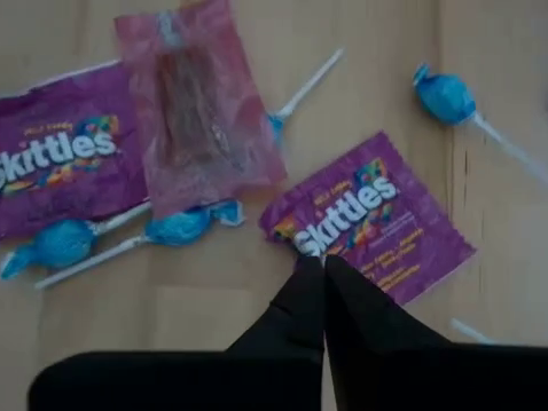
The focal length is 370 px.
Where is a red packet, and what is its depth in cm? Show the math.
Position in the image: (211, 152)
Edge pixels: (139, 117), (255, 85)
Apparent span = √((255 − 139)² + (117 − 85)²) = 120 px
True span ≈ 5.6 cm
Distance = focal length × true span / apparent span = 370 × 5.6 / 120 = 17.3 cm
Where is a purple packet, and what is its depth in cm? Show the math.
Position in the image: (361, 213)
Edge pixels: (317, 173), (413, 298)
Apparent span = √((413 − 317)² + (298 − 173)²) = 158 px
True span ≈ 7.2 cm
Distance = focal length × true span / apparent span = 370 × 7.2 / 158 = 16.9 cm
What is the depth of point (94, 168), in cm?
16.6
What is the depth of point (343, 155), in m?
0.178
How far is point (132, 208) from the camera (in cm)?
16.6
